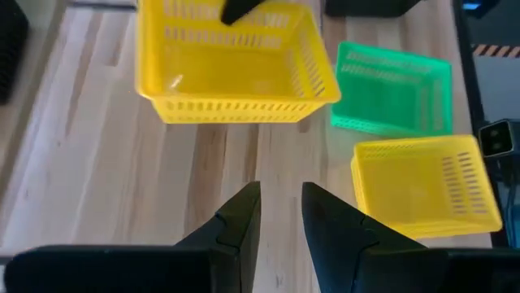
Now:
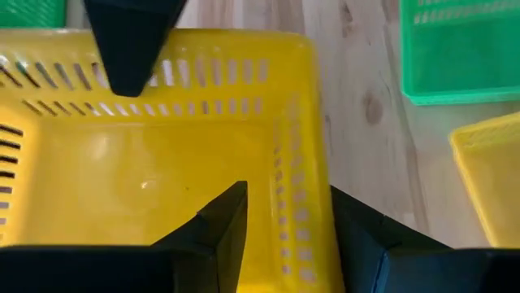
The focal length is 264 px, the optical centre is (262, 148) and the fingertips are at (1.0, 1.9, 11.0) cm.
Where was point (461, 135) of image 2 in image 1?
[361, 147]
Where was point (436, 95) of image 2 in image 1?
[350, 119]
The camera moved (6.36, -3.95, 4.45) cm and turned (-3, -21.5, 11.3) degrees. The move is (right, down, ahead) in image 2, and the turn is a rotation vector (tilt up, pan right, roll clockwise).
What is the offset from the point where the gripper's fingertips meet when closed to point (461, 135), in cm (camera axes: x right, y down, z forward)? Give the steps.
Same point in image 1: (361, 147)
Lens distortion: small
Without the rotation = (361, 147) rotated by (3, 21.5, -11.3) degrees = (496, 95)
Disparity in y = 95 - 135 = -40 px
Pixels from centre = 95 - 148 = -53 px
Depth = (focal length × move down - pixels from centre × move ahead) / disparity = (264 × (-3.95) - (-53) × 4.45) / (-40) = (-1042.8 - (-235.85)) / (-40) = -806.95 / (-40) = 20.2 cm
Right of the camera ≈ 15.5 cm
Down from the camera ≈ -1.0 cm
Offset = (right, down, depth) - fingertips = (15.5, -1.0, 20.2) - (1.0, 1.9, 11.0) = (14.5, -2.9, 9.2) cm
If I closed now, would that point be between the fingertips? no
